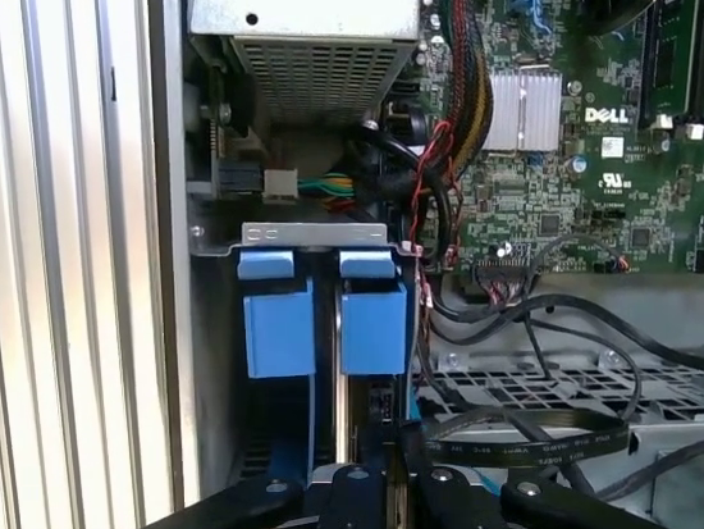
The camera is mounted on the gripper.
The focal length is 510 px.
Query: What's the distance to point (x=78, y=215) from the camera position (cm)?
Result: ~30.3 cm.
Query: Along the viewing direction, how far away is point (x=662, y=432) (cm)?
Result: ~23.1 cm.
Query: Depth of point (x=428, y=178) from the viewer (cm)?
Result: ~22.2 cm.
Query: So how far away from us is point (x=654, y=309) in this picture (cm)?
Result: ~32.7 cm.
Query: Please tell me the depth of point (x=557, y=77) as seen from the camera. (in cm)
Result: ~28.6 cm.
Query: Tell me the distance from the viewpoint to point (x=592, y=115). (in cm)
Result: ~29.7 cm.
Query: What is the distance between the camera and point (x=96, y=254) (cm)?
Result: ~30.7 cm.
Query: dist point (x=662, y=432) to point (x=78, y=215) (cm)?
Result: ~33.5 cm.
